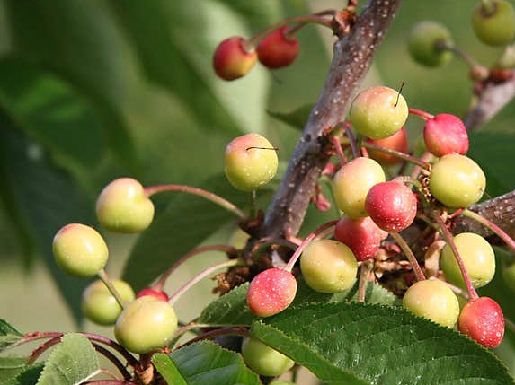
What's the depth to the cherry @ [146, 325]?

31.3 cm

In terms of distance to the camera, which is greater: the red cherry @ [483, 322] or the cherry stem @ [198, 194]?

the cherry stem

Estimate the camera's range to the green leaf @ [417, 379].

29.7 cm

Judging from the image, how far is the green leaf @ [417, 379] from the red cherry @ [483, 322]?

2.3 cm

